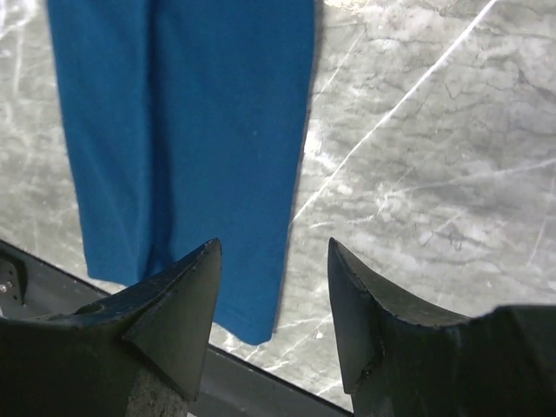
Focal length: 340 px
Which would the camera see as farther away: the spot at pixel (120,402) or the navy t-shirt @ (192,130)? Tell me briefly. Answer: The farther one is the navy t-shirt @ (192,130).
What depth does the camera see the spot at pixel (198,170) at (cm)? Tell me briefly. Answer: Around 25.4 cm.
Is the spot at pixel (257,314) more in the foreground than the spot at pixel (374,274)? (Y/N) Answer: N
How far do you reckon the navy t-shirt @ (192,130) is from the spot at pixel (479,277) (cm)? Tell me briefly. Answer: It comes to 21.9 cm.
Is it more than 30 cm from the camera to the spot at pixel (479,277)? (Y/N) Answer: N
